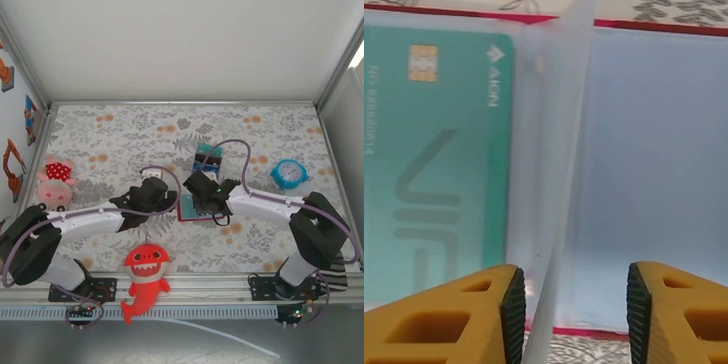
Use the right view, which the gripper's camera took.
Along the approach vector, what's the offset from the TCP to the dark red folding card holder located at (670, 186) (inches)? 1.9 in
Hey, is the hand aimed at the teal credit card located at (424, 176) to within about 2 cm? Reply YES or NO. NO
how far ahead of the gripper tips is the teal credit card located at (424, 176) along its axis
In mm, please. 42 mm
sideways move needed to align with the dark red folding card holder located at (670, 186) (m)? 0.031 m right
